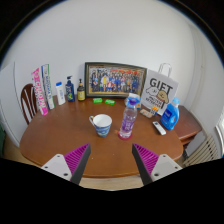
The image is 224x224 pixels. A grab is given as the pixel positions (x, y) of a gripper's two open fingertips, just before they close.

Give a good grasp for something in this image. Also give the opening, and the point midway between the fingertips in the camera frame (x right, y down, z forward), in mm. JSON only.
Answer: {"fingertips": [[124, 105], [139, 106]], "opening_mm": 69, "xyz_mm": [84, -24, 374]}

